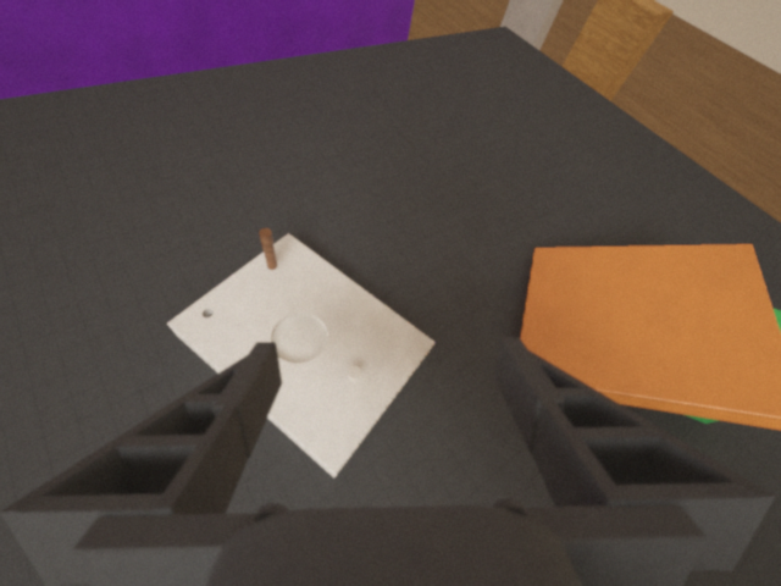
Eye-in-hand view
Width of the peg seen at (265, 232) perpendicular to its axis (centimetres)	0.6
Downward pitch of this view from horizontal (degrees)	57
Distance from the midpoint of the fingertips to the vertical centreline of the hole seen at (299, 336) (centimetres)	5.3
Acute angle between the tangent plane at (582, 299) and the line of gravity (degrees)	58
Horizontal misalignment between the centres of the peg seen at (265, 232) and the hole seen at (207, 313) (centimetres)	4.4
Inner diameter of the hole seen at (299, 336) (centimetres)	3.0
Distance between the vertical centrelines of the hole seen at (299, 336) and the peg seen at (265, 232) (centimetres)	4.9
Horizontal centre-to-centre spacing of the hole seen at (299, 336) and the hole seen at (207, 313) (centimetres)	5.0
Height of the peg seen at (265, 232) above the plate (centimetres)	3.0
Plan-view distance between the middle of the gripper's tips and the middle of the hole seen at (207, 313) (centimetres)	9.8
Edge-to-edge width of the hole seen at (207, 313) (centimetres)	0.6
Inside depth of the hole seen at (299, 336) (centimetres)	0.4
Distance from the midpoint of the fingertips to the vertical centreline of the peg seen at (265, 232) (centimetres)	10.1
